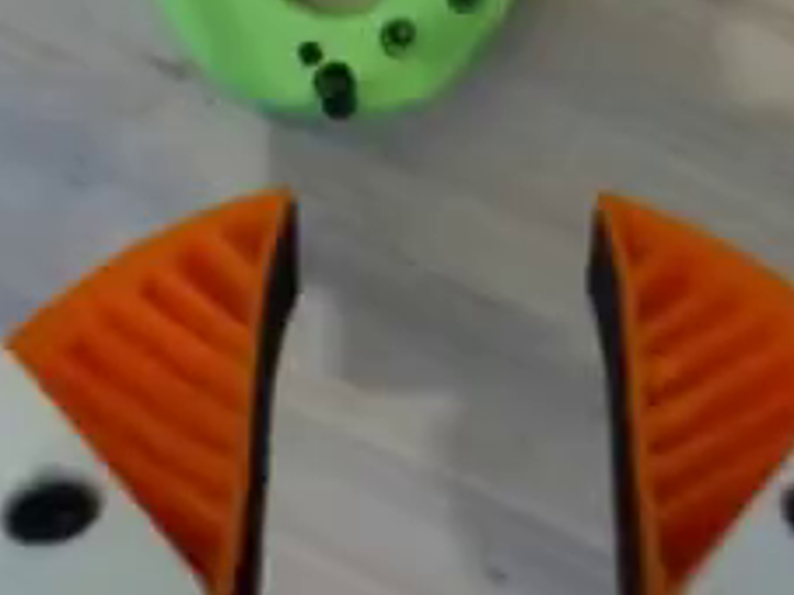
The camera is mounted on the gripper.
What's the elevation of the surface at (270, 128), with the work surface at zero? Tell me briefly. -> It's 0 cm up.
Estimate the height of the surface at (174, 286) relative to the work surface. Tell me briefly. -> It's 21 cm up.
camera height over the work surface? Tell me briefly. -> The camera is at 33 cm.
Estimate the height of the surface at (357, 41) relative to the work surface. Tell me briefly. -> It's 2 cm up.
